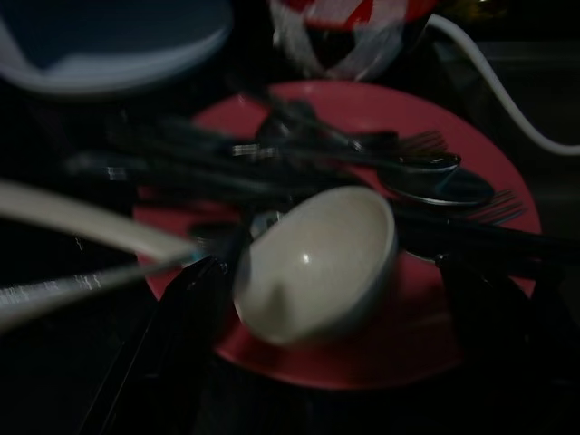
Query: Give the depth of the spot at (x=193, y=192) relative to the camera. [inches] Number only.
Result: 7.3
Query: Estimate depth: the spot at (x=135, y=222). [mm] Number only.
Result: 177
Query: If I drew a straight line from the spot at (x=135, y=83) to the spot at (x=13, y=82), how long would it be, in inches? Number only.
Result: 3.7
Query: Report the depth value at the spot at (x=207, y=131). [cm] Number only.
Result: 21.1
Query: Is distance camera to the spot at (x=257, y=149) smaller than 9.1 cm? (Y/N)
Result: N
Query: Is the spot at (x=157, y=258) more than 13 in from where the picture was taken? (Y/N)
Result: N
